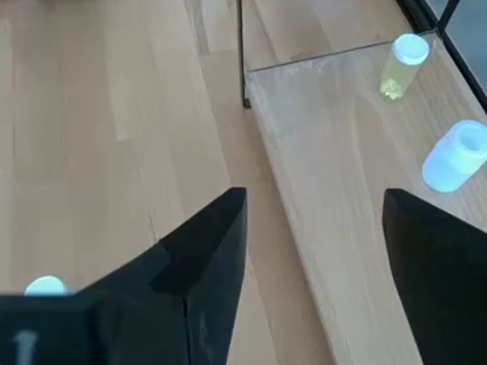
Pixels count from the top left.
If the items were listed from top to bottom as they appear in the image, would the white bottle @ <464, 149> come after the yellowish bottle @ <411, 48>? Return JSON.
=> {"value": "yes"}
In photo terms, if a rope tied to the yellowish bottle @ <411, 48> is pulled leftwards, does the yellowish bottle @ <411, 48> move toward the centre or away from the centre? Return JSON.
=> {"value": "toward the centre"}
